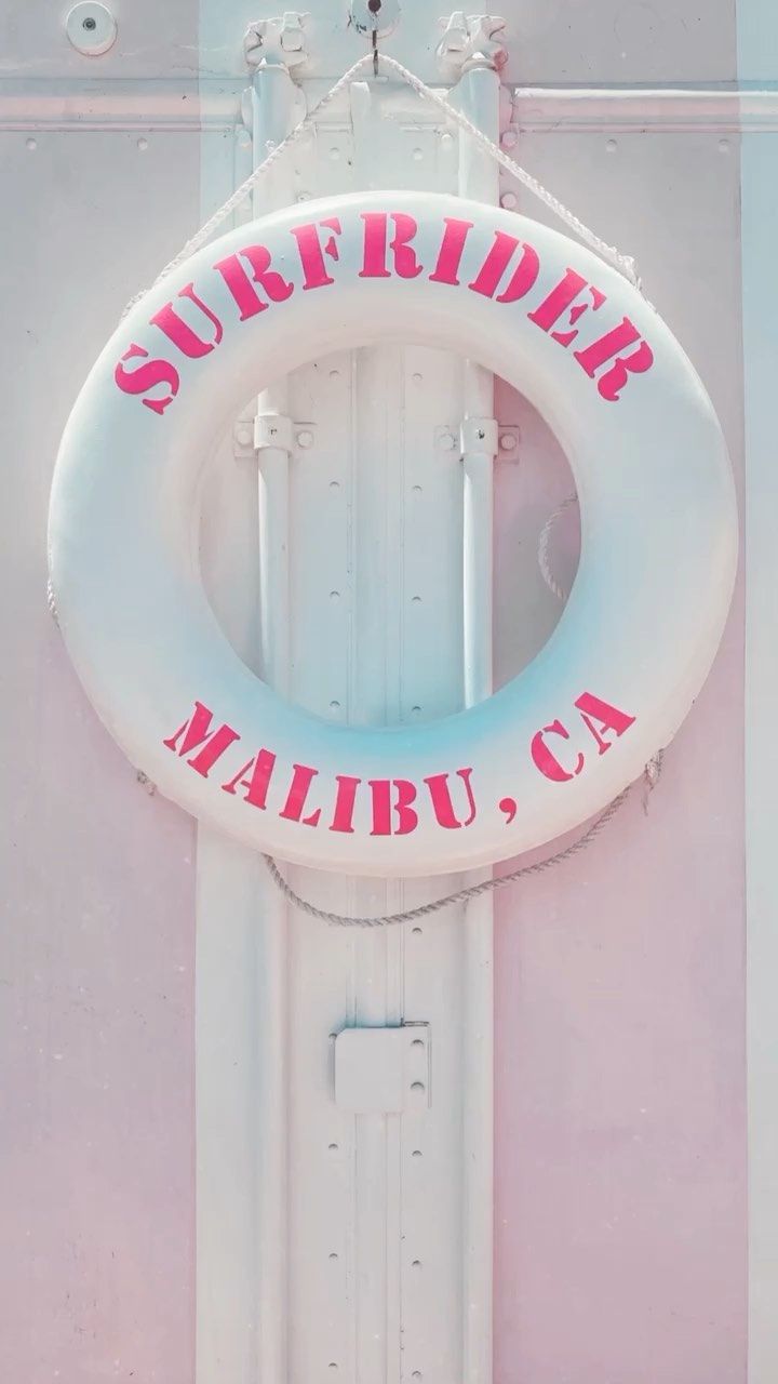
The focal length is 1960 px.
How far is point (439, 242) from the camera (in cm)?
212.1
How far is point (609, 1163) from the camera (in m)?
2.21
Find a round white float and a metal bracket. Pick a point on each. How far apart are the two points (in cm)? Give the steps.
Round white float: at (599, 630), depth ≈ 211.1 cm
Metal bracket: at (383, 1070), depth ≈ 218.3 cm
Gap across the image ≈ 54.0 cm
Depth gap = 218.3 - 211.1 = 7.2 cm
Straight-line distance = √(gap across the image² + depth gap²) = √(54.0² + 7.2²) = 54.5 cm
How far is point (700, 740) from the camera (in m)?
2.23
